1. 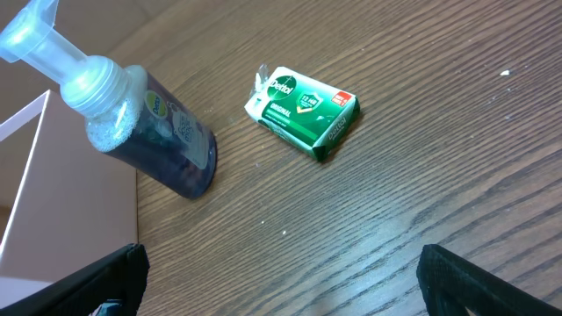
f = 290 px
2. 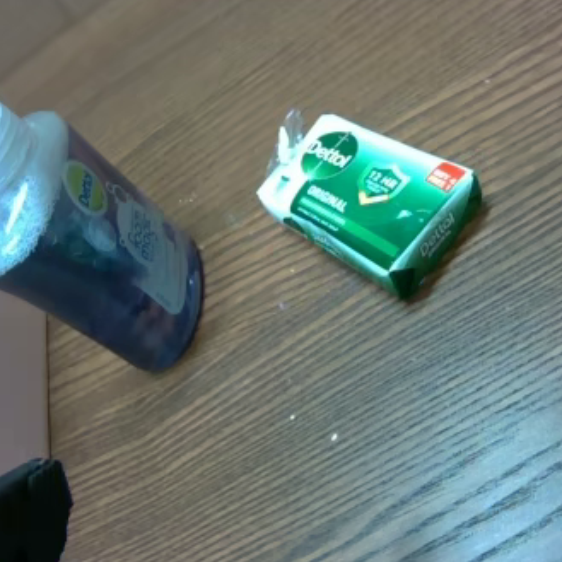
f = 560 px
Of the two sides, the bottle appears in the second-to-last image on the left.
